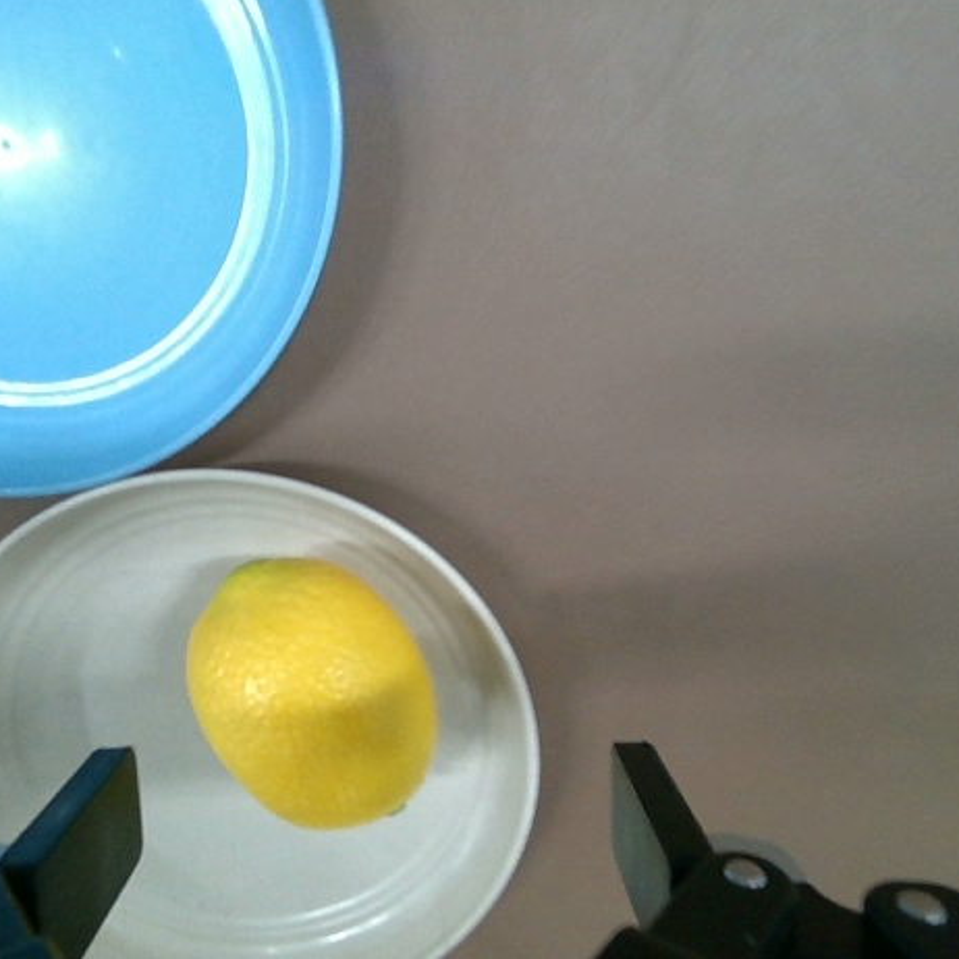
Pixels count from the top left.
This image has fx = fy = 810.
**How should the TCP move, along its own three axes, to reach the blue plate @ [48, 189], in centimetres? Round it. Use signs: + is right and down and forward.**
-10, -13, 8

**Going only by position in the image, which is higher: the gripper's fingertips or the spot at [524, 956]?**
The gripper's fingertips.

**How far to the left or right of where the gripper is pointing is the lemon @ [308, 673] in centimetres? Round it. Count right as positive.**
-2

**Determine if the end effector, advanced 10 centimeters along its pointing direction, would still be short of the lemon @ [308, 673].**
No.

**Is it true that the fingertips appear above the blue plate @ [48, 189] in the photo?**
No.

